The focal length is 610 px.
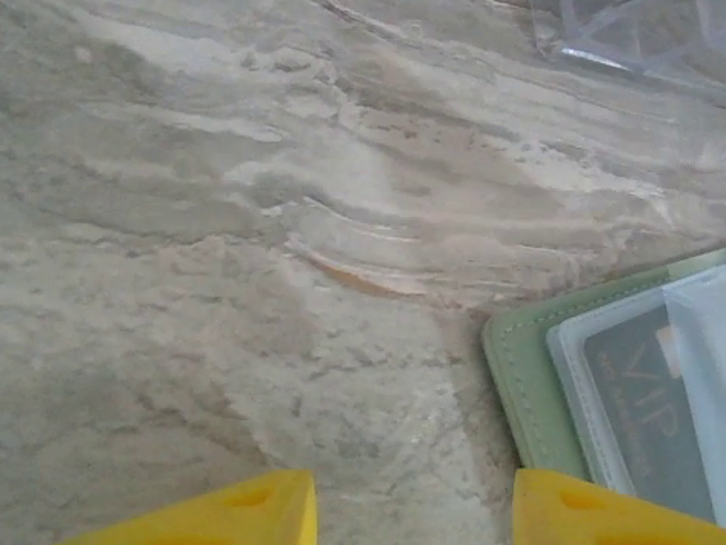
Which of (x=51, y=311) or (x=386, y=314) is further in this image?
(x=386, y=314)

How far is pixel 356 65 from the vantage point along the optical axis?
0.406 ft

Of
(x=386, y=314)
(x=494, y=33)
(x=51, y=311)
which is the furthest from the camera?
(x=494, y=33)

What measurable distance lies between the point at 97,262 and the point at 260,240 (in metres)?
0.026

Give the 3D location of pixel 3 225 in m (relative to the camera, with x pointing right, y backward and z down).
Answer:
(-0.053, -0.092, -0.007)

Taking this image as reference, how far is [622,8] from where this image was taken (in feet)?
0.472

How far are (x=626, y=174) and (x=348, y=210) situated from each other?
3.08 inches

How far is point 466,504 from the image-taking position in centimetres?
11.0

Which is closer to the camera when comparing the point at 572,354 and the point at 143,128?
the point at 143,128

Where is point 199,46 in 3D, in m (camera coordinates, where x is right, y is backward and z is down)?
(-0.029, -0.111, -0.041)

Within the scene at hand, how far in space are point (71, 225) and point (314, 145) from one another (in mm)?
44

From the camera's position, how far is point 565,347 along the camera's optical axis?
127mm

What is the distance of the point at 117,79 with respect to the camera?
0.104 metres

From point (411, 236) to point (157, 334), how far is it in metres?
0.050

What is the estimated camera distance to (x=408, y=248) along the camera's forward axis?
0.118m

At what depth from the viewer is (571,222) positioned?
5.39 inches

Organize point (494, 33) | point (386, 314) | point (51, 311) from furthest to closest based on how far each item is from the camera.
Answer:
point (494, 33)
point (386, 314)
point (51, 311)

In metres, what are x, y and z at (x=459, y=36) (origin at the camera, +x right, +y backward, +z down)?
(0.022, -0.137, -0.054)

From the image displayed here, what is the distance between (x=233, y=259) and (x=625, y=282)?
91 mm

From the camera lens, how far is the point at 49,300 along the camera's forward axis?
9.2 centimetres

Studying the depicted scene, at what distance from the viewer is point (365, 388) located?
108mm

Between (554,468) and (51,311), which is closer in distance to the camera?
(51,311)
